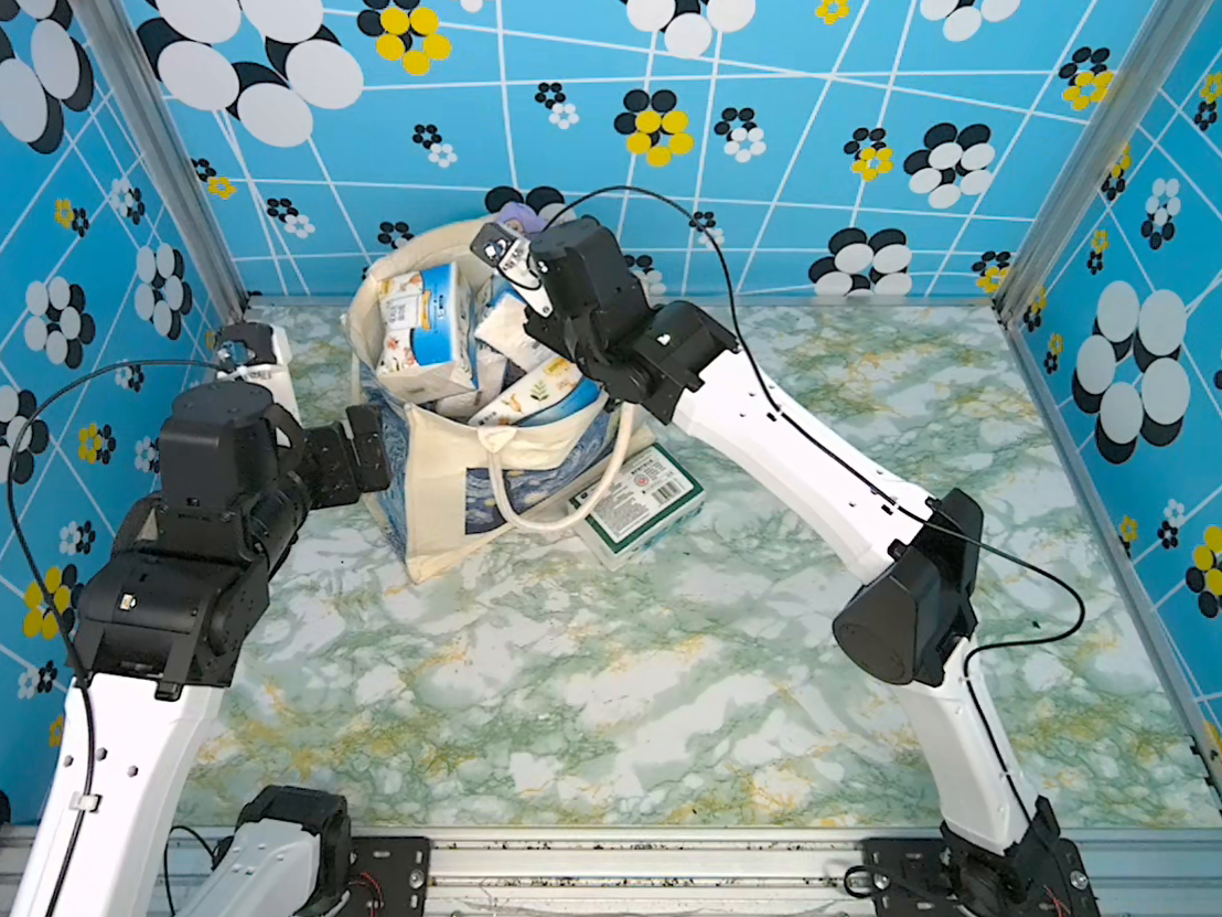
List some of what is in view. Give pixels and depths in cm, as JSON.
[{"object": "green white tissue pack", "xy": [655, 491], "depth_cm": 95.4}]
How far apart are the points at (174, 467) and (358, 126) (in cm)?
69.8
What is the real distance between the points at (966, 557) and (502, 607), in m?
0.54
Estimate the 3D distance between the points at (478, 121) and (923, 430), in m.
0.71
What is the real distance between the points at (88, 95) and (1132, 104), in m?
1.22
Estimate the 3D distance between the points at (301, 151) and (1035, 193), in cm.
99.7
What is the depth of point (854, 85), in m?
0.99
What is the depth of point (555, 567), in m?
0.96
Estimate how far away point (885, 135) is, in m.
1.05
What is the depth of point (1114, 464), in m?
1.04
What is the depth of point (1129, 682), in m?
0.88
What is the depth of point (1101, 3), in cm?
91.8
